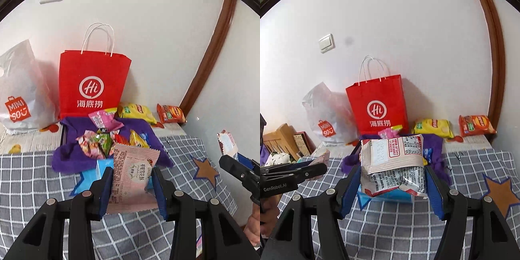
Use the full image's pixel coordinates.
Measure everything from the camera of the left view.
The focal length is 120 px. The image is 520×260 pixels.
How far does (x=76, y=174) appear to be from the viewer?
295 mm

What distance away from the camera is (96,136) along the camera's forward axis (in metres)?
0.381

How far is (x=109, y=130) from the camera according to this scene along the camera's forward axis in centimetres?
43.5

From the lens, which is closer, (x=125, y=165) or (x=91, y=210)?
(x=91, y=210)

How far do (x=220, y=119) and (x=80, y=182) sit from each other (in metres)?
0.683

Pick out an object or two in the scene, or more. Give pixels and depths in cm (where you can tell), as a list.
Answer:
- purple fabric bin (64,160): 28.6 cm
- red paper bag (92,87): 38.7 cm
- orange packet (170,114): 65.1 cm
- grey checked cloth (24,190)
- yellow packet (136,112): 55.7 cm
- pink snack packet (134,179): 10.3 cm

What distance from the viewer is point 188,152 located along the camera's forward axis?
0.491 m

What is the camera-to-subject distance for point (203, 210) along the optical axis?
0.186ft

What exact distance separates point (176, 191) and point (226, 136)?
0.412 feet

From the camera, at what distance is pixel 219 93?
20.25 inches

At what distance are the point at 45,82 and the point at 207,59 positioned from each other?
31.00 inches

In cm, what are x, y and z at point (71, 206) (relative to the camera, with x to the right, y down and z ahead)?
(-3.7, 4.7, 6.0)

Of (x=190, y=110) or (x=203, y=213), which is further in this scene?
(x=190, y=110)

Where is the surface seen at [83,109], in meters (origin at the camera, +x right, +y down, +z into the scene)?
(-0.171, -0.076, 0.432)

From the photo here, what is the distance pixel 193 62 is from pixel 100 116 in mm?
578

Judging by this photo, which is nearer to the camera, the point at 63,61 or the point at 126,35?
the point at 63,61

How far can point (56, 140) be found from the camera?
14.33 inches

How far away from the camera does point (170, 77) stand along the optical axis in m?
0.585
